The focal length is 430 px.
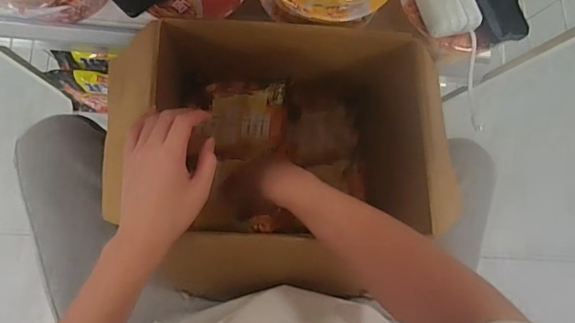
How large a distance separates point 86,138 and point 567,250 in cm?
131.9

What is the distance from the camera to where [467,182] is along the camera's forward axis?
1.940 feet

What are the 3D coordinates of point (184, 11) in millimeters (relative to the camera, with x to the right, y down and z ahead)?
(-123, -181, 509)

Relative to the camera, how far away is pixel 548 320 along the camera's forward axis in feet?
4.25

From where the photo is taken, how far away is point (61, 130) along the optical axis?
1.770 ft

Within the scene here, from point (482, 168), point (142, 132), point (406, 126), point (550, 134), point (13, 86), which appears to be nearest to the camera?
point (142, 132)

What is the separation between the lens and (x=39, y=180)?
0.52 m

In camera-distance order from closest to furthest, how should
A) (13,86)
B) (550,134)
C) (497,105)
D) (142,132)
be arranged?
1. (142,132)
2. (13,86)
3. (497,105)
4. (550,134)

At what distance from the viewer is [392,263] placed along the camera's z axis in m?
0.37

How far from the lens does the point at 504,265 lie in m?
1.17

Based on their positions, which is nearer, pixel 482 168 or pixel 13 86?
pixel 482 168

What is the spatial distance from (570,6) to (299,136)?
1.377 feet

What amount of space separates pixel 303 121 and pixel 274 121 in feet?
0.32

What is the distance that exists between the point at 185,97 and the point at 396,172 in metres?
0.32

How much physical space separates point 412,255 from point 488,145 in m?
0.93

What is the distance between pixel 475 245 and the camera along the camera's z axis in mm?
578

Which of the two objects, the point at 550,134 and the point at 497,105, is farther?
the point at 550,134

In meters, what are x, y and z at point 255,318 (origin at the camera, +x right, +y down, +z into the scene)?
(-0.029, 0.142, 0.419)

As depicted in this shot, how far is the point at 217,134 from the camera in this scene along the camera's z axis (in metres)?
0.65

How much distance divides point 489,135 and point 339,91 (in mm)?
652

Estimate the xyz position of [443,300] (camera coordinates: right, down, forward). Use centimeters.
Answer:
(12.1, 10.6, 34.7)

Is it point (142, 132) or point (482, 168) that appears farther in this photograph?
point (482, 168)

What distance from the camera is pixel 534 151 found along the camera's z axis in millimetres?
1358
